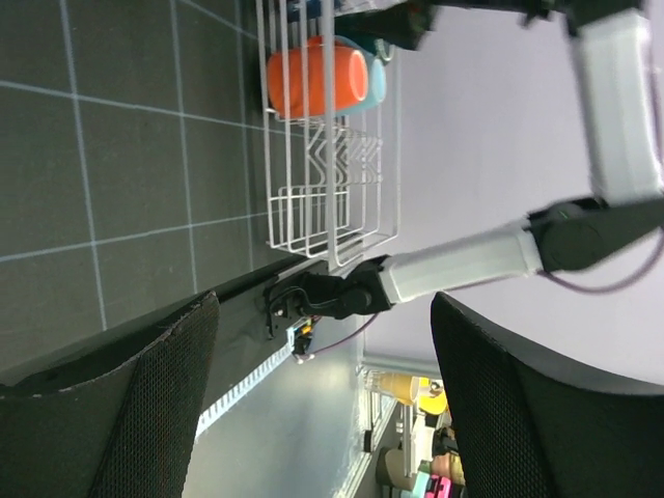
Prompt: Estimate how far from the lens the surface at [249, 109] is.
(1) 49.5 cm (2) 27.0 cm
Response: 1

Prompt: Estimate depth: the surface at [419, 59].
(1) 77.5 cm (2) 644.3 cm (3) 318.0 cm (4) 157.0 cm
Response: 1

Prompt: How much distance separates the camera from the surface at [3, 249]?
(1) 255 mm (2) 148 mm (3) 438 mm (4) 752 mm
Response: 1

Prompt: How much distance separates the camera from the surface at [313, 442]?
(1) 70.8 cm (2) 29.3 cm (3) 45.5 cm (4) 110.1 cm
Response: 1

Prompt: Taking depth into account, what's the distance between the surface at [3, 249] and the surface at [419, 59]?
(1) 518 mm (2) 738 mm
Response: 2

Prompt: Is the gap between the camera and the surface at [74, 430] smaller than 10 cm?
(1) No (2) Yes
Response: 2

